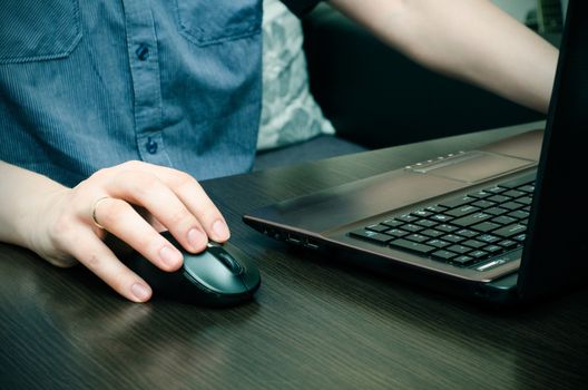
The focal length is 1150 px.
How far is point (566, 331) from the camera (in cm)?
81.8
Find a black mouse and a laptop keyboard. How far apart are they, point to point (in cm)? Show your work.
Black mouse: pixel (203, 275), depth ≈ 85.0 cm
Laptop keyboard: pixel (460, 225), depth ≈ 90.7 cm
Gap across the image ≈ 20.2 cm
Depth gap = 90.7 - 85.0 = 5.7 cm
Total distance = √(gap across the image² + depth gap²) = √(20.2² + 5.7²) = 21.0 cm
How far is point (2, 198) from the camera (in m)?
1.022
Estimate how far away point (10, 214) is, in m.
0.979
